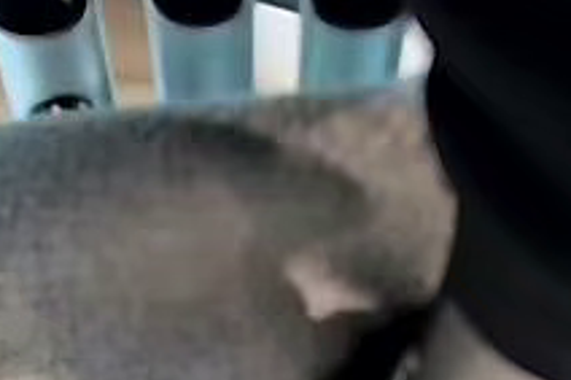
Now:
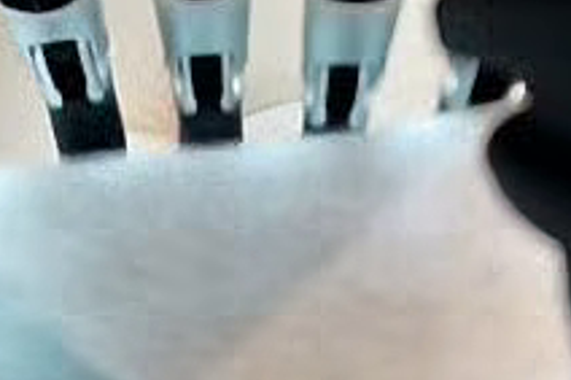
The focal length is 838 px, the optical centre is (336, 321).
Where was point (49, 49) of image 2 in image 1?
on the gripper
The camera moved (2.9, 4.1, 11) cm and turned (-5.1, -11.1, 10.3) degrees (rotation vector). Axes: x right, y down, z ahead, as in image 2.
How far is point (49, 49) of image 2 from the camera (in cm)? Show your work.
Match in image 1: it moves with the camera, so can't triangulate
Depth by eye ~ 12.8 cm
